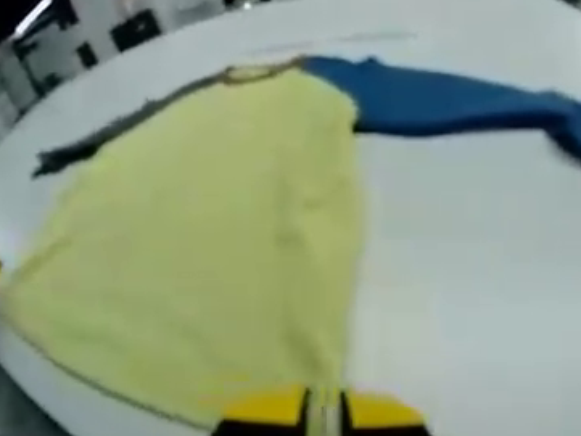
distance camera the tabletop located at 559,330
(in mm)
119 mm

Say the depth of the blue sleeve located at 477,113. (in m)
0.240 m

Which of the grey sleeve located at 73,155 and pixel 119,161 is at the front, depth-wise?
pixel 119,161

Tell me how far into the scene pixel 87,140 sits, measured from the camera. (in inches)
18.6 in

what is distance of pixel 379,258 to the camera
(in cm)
18.2 cm

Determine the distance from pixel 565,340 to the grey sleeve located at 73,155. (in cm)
60.2 cm

